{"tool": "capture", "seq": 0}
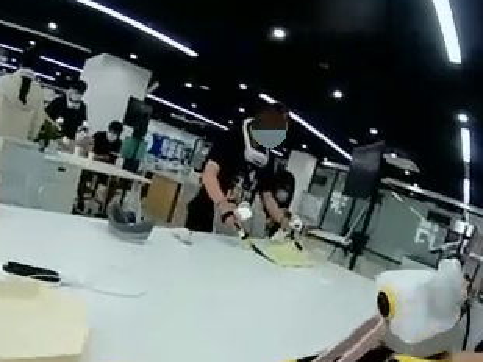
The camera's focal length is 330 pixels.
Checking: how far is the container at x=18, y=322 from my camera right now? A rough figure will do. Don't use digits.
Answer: Three hundred sixty-eight millimetres.
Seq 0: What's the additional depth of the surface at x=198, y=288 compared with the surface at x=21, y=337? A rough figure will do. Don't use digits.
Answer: Four hundred seventy-six millimetres.
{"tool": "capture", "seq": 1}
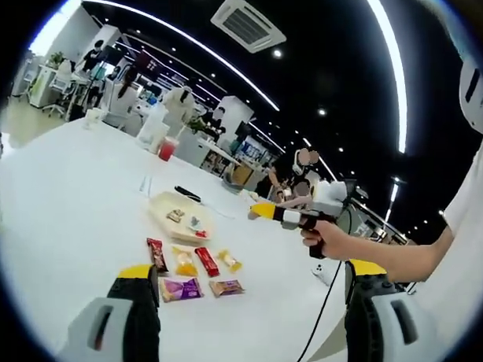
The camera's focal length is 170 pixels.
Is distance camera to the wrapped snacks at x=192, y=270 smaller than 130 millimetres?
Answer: No.
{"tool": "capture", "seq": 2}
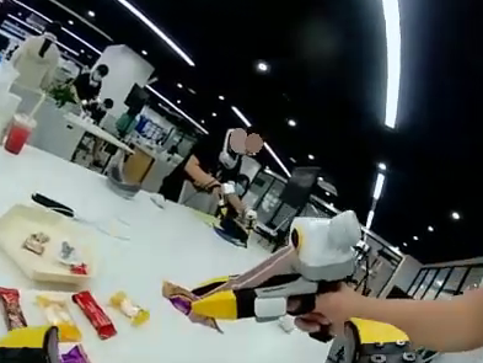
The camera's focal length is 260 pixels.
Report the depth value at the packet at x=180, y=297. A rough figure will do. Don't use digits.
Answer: Two hundred fifty-two millimetres.
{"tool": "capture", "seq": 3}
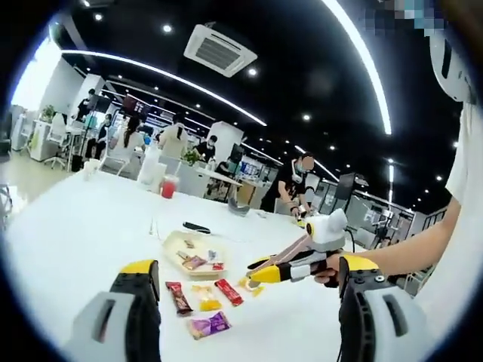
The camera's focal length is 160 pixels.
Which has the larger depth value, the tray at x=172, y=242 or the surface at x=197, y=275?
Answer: The tray at x=172, y=242.
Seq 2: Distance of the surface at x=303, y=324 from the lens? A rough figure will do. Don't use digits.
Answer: Two hundred seventy-four millimetres.
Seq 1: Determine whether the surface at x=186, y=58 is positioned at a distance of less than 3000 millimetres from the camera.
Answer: No.
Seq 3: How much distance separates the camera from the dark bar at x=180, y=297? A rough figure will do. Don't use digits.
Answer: Two hundred forty-eight millimetres.
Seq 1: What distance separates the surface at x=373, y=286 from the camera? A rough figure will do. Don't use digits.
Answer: Fifty-five millimetres.
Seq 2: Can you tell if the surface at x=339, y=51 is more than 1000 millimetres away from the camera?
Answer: Yes.
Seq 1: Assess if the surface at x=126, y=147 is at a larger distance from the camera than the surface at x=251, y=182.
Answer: No.
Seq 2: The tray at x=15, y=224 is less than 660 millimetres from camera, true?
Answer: Yes.
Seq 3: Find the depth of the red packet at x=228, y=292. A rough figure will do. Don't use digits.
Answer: Three hundred twenty-seven millimetres.
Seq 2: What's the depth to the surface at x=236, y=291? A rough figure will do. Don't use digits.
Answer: Two hundred fifty-seven millimetres.
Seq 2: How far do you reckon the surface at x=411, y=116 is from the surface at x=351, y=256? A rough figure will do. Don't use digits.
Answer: Three thousand four hundred forty-four millimetres.
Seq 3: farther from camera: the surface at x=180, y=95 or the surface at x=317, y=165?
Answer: The surface at x=317, y=165.
